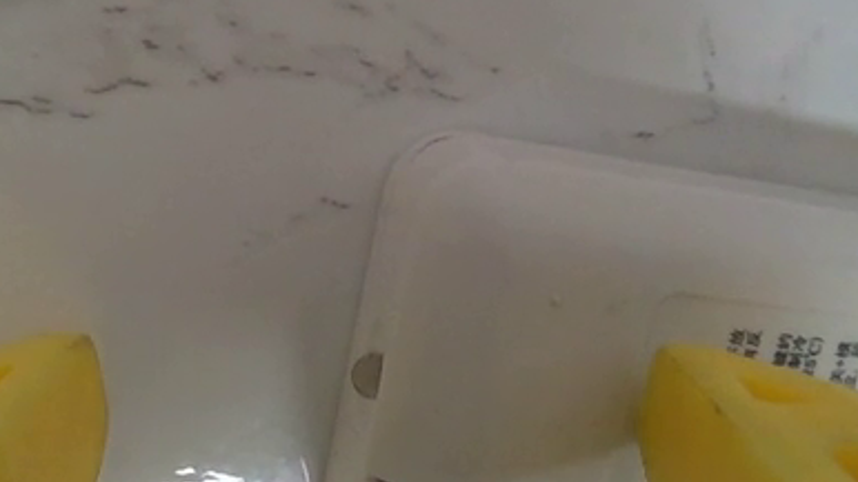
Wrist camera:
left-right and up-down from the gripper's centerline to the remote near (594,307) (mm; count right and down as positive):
(22, -12)
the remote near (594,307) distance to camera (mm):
88
